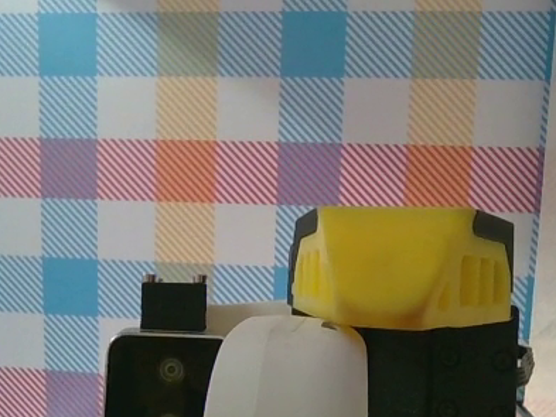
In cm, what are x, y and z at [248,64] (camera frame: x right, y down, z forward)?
(-4.1, -19.8, 78.9)

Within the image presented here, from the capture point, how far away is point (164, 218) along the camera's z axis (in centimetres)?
80.7

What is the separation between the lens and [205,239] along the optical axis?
801mm

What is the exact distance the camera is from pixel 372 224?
0.365 ft

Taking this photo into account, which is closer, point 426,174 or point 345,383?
point 345,383

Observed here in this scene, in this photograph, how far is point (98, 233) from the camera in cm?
81.9

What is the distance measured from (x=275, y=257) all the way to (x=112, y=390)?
622 mm

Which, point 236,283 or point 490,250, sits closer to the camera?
point 490,250

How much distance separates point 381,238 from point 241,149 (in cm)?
69.2

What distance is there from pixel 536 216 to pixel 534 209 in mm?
11

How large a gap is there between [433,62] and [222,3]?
298mm

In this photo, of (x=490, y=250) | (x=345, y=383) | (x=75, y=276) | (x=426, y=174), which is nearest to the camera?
(x=345, y=383)

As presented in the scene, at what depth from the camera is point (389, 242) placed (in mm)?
109

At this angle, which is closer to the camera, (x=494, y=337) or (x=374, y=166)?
(x=494, y=337)

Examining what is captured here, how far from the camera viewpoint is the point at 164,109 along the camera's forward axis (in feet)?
2.633

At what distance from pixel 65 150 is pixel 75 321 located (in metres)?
0.256

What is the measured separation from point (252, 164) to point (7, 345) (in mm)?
478

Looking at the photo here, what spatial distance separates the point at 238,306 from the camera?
0.198 m

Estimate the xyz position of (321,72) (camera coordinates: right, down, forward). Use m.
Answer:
(0.060, -0.183, 0.779)

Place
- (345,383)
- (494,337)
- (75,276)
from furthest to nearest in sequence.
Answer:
(75,276) → (494,337) → (345,383)

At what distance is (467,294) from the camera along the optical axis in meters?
0.117

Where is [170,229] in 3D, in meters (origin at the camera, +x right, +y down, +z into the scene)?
(-0.156, 0.032, 0.806)

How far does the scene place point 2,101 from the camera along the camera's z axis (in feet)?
2.723
